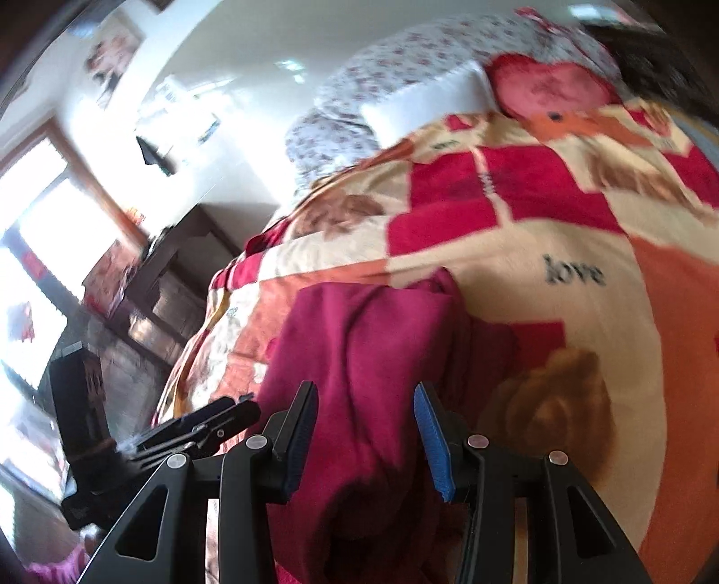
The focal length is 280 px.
- Quick one: depth of pixel <173, 320> (centimeters)? Format: JSON
- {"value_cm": 206.9}
- Quick one: depth of pixel <201, 351> (centimeters)? Format: JSON
- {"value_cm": 44.4}
- Quick one: depth of pixel <537, 283> (centimeters)? Format: JSON
- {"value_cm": 19.2}
